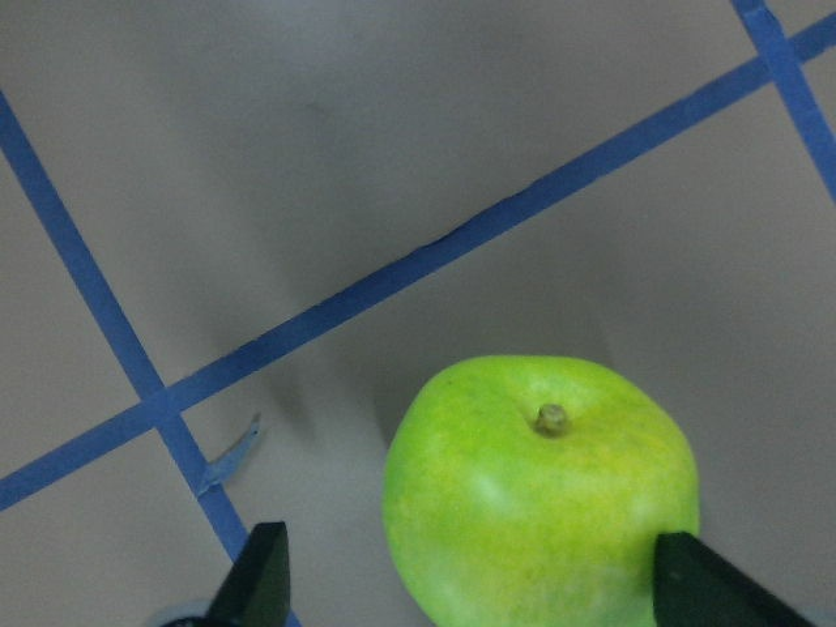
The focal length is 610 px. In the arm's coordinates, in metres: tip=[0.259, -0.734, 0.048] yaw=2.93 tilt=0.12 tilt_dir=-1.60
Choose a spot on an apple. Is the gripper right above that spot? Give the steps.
Apple: pixel (544, 489)
Going straight down, the gripper lands at: (468, 533)
Error right in the picture ≈ 0.017 m
Error up in the picture ≈ 0.016 m
Picture right, in the arm's axes = (cos(yaw), sin(yaw)) = (cos(2.93), sin(2.93)) = (-0.978, 0.210)
Picture up, in the arm's axes = (-sin(yaw), cos(yaw)) = (-0.210, -0.978)
Move = error right · picture right + error up · picture up = 0.017 · (-0.978, 0.210) + 0.016 · (-0.210, -0.978) = (-0.020, -0.012) m
Target = tip + move = (0.259, -0.734) + (-0.020, -0.012) = (0.239, -0.746) m
Distance to move = √((-0.020)² + (-0.012)²) = 0.023 m
Lined up (within 0.02 m)? 0.023 ≥ 0.02, so no
